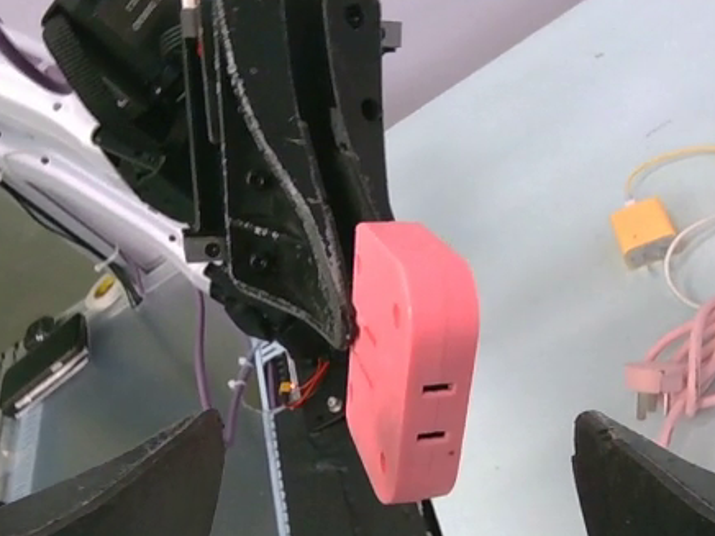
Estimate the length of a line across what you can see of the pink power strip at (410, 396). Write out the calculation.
Actual size ≈ 6.9 cm
Edge pixels: (405, 501), (420, 225)
Apparent size = √((420 - 405)² + (501 - 225)²) = 276 px
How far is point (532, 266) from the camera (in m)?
0.561
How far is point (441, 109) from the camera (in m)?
0.749
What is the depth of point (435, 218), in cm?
65.6
